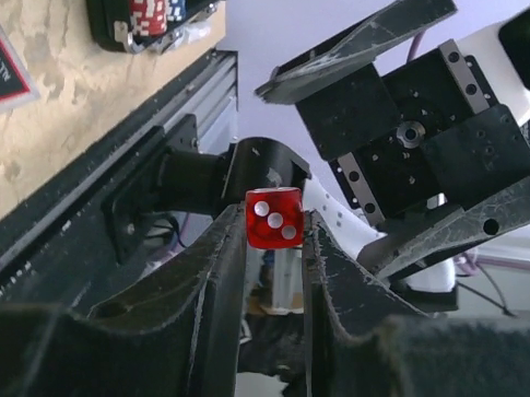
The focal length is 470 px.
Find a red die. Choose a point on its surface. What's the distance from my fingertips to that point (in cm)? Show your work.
Where the fingertips would meet: at (274, 216), depth: about 14.8 cm
Red die: at (274, 217), depth: about 13.5 cm
Ahead = object depth - fingertip depth = 13.5 - 14.8 = -1.3 cm
Right of the fingertips: about 0.1 cm
Down from the fingertips: about -0.2 cm
Total distance = sqrt(ahead^2 + right^2 + down^2) = sqrt((-1.3)^2 + 0.1^2 + (-0.2)^2) = 1.3 cm
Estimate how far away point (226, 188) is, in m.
0.44
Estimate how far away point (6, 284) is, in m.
0.29
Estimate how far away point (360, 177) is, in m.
0.27
